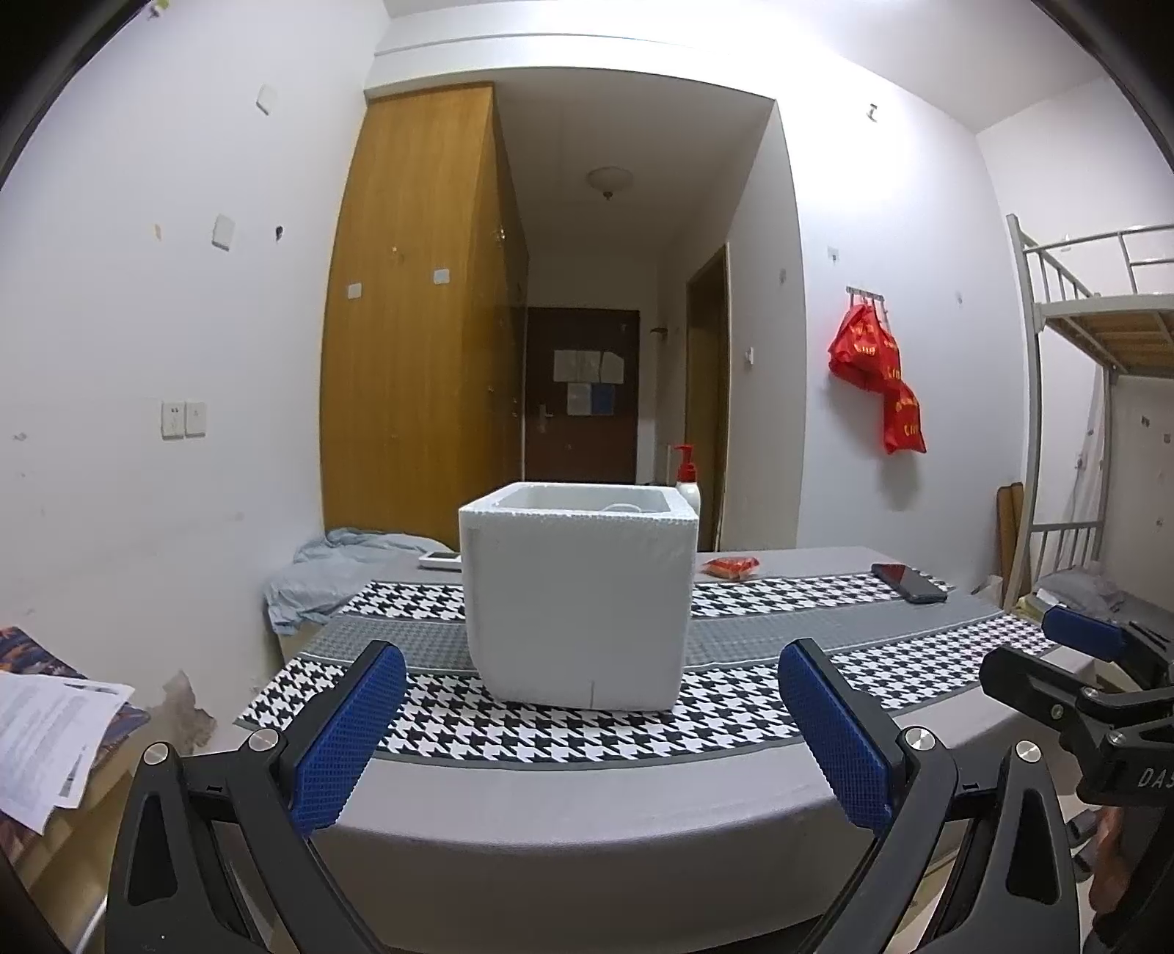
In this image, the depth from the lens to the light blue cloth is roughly 121 cm.
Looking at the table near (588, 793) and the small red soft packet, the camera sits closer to the table.
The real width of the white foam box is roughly 17 cm.
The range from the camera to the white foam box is 32 cm.
